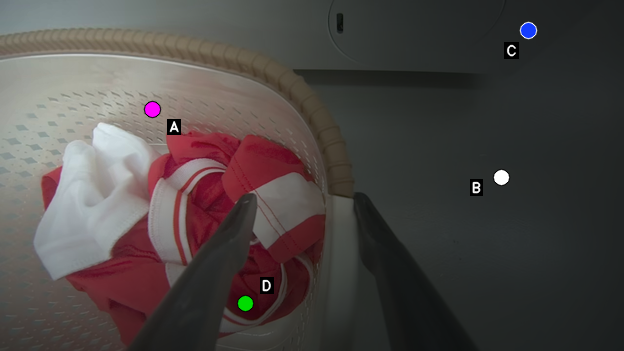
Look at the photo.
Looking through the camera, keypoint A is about 19.7 centimeters away.
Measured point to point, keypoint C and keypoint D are 29.1 centimeters apart.
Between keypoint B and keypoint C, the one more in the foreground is keypoint C.
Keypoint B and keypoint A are 31.3 centimeters apart.
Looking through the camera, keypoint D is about 15.0 centimeters away.
